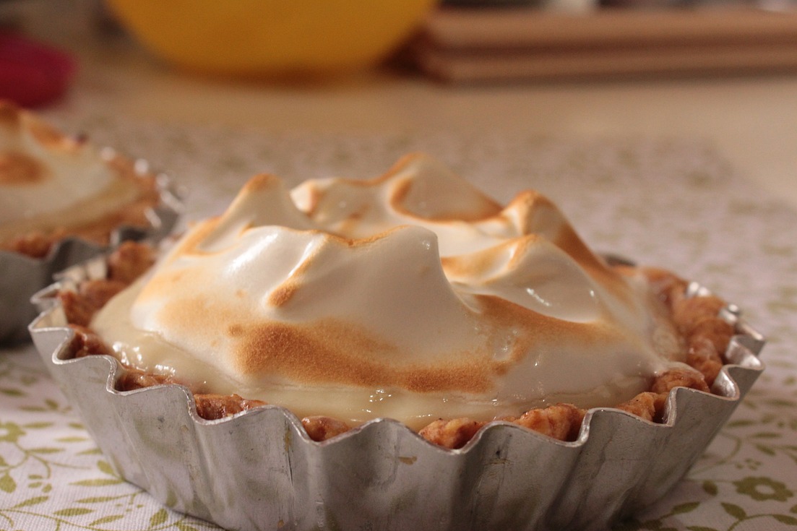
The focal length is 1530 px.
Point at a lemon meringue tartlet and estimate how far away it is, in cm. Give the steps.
Position in the image: (406, 312)
Endpoints: (63, 298), (730, 330)
Size in pixels = sqrt((730 - 63)**2 + (330 - 298)**2) = 668 px
Physical size ~ 11.4 cm
Distance from the camera = focal length * physical size / size in pixels = 1530 * 11.4 / 668 = 26.1 cm
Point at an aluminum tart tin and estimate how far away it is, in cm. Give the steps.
Position in the image: (390, 460)
Endpoints: (90, 432), (678, 477)
Size in pixels = sqrt((678 - 90)**2 + (477 - 432)**2) = 590 px
Physical size ~ 9.5 cm
Distance from the camera = focal length * physical size / size in pixels = 1530 * 9.5 / 590 = 24.6 cm
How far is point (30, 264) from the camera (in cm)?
32.1
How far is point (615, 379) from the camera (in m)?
0.261
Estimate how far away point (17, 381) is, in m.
0.316
